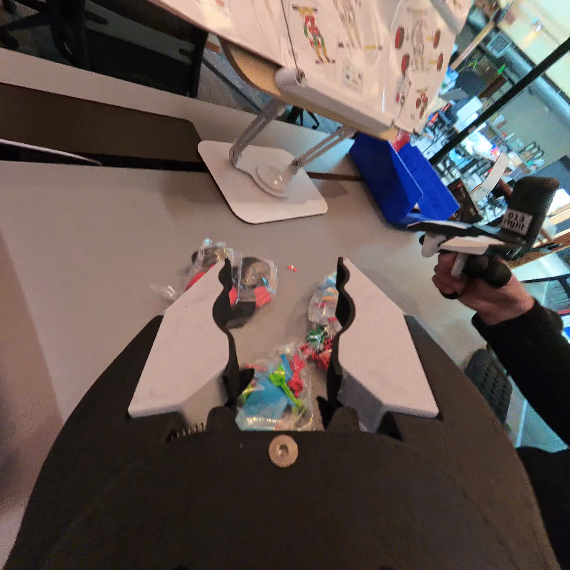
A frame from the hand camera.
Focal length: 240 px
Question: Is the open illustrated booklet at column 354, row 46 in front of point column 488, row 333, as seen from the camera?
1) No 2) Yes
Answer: 2)

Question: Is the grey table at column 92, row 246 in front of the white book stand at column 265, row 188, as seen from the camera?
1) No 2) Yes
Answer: 2)

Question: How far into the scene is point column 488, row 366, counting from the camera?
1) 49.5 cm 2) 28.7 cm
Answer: 1)

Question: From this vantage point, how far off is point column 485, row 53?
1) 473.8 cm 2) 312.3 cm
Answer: 1)

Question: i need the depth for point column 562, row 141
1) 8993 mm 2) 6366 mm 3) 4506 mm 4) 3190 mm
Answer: 3)

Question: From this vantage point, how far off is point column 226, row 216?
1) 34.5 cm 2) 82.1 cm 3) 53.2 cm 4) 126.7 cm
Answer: 1)

